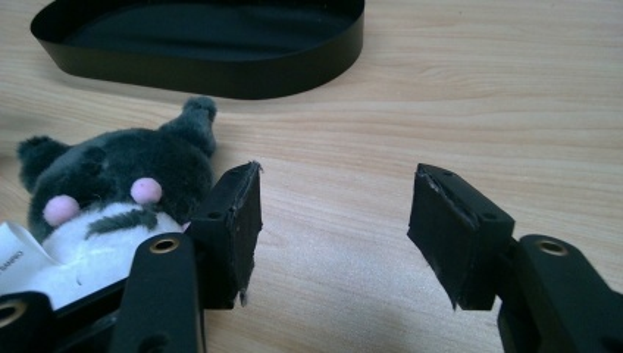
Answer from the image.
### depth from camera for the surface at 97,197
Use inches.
Somewhere near 5 inches.

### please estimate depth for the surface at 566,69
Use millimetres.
The depth is 212 millimetres.

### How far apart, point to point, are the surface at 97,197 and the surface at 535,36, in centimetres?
Roughly 30 centimetres.

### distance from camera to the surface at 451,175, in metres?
About 0.09 metres from the camera.

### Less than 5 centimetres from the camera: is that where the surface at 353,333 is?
no

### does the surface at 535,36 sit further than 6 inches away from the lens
yes

